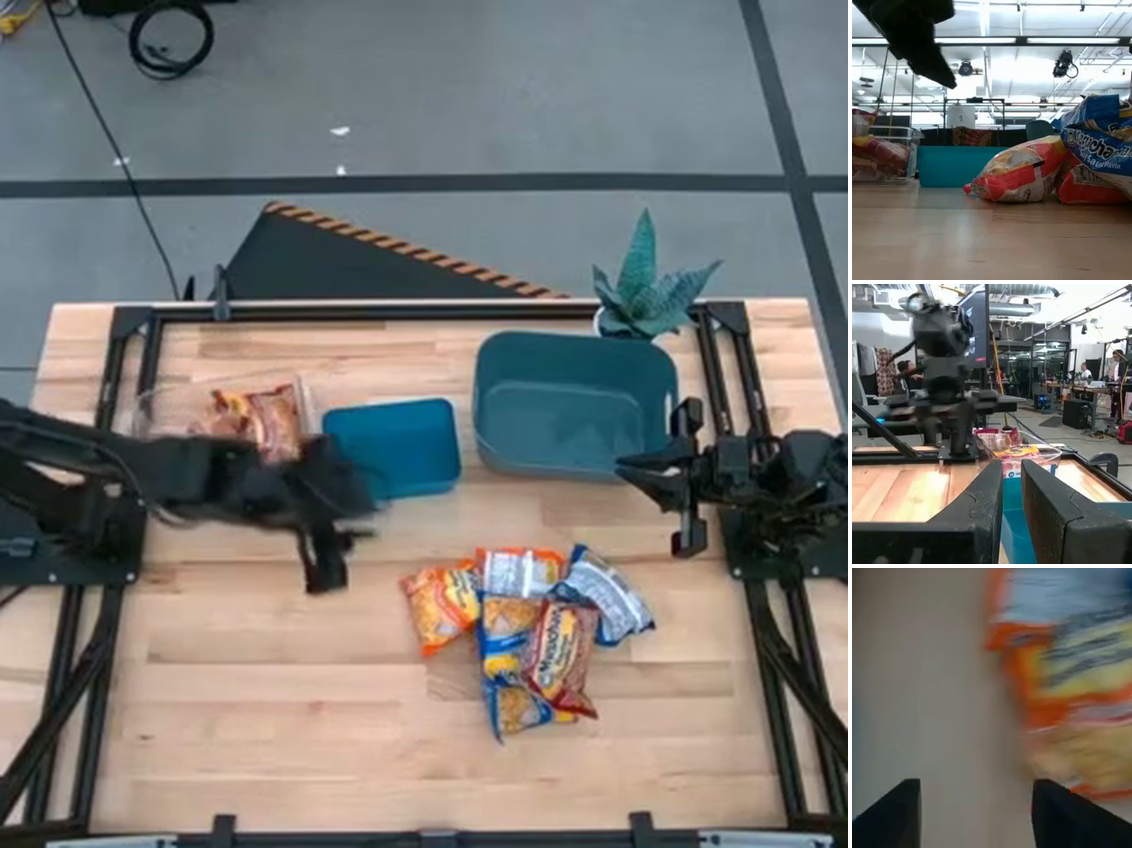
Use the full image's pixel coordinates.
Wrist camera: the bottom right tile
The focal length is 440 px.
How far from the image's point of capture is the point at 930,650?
0.298 meters

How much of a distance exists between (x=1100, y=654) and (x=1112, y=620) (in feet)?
0.062

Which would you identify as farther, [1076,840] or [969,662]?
[969,662]

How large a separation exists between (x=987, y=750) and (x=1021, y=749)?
20 millimetres

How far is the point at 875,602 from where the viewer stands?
31.5cm

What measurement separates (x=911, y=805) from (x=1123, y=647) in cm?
17.4

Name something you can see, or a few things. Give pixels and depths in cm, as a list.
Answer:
- orange-yellow packet (1118, 702): 22.8 cm

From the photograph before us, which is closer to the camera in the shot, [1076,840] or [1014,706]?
[1076,840]

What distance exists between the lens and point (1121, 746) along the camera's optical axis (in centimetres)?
22.6

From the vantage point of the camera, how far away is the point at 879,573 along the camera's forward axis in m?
0.326

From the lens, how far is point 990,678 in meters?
0.290

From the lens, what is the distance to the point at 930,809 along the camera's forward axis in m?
0.249

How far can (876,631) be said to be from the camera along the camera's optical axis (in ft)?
0.995

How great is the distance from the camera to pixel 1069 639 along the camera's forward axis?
237 mm

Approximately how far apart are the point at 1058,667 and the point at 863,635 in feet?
0.474

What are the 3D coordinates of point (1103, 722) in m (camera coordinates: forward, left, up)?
(0.229, -0.056, -0.008)

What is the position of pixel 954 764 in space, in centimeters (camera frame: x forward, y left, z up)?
(26.3, 2.4, -3.4)
